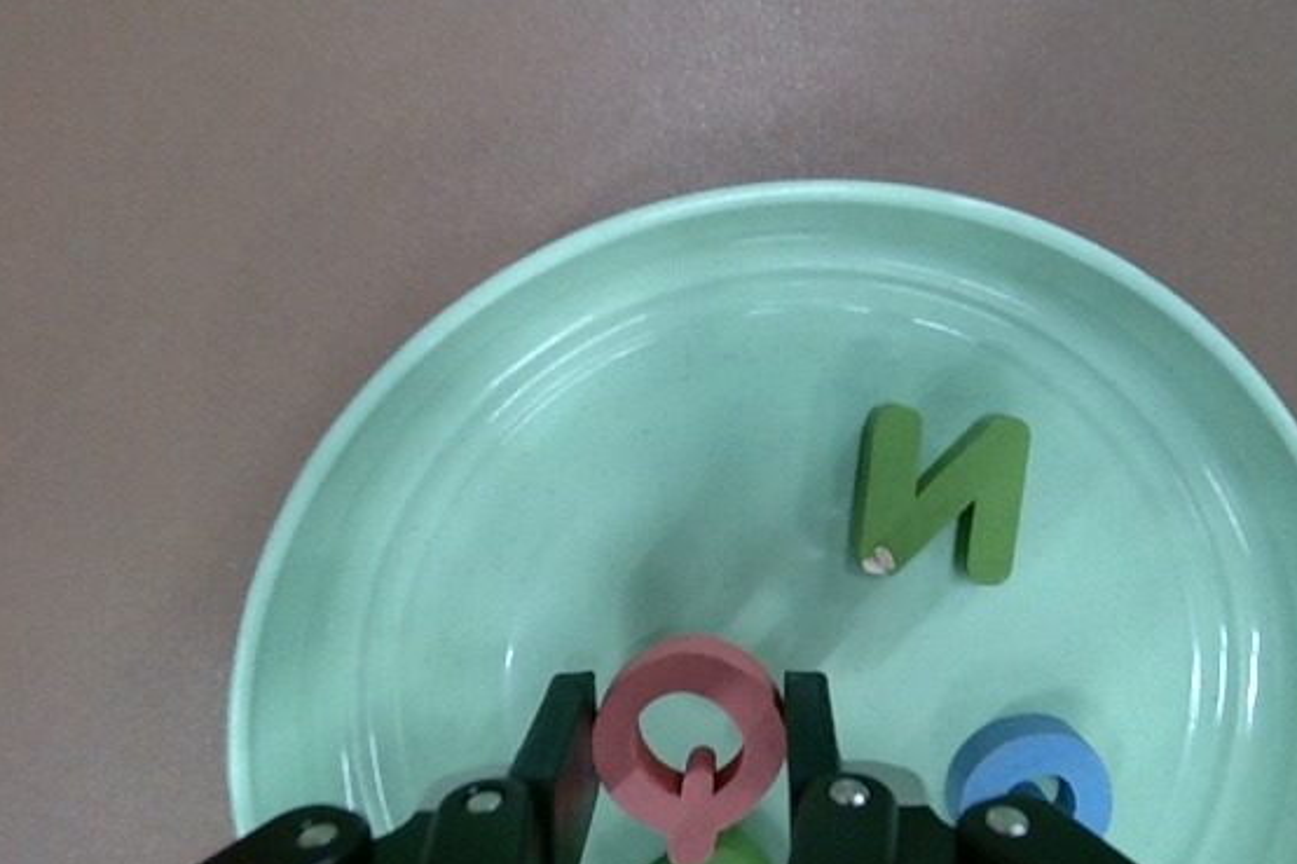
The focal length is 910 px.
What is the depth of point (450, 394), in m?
0.154
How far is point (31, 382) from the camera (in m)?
0.166
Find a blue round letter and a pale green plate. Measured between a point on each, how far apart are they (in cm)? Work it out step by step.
Blue round letter: at (1028, 776), depth ~ 17.7 cm
Pale green plate: at (462, 506), depth ~ 16.8 cm
Difference in the image plane ~ 12.1 cm
Depth difference = 17.7 - 16.8 = 0.9 cm
Straight-line distance = sqrt(difference in the image plane**2 + depth difference**2) = sqrt(12.1**2 + 0.9**2) = 12.1 cm
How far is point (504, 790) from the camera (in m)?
0.118
